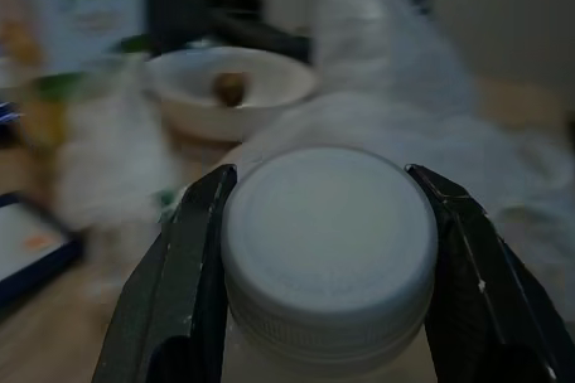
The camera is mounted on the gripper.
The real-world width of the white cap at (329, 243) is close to 3 centimetres.
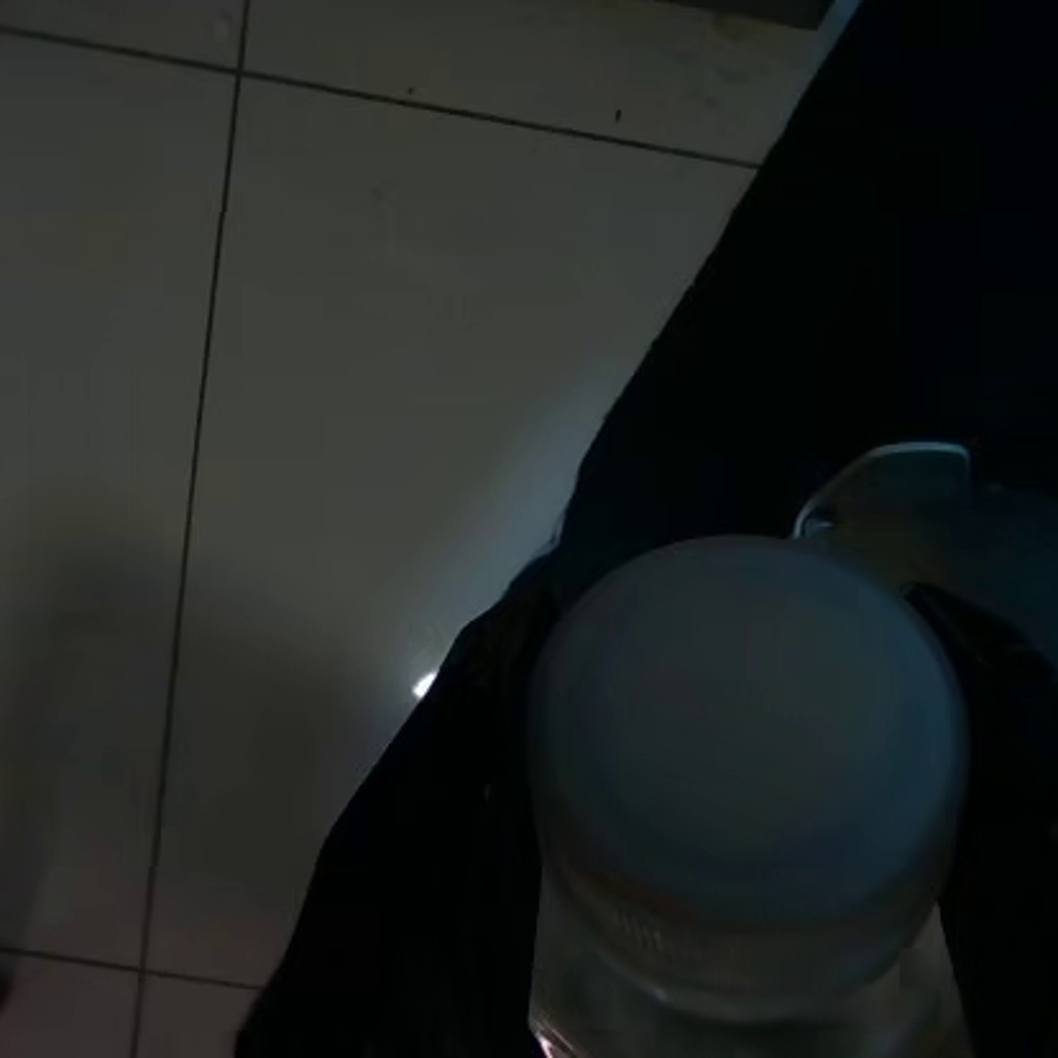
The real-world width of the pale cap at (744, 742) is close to 3 centimetres.
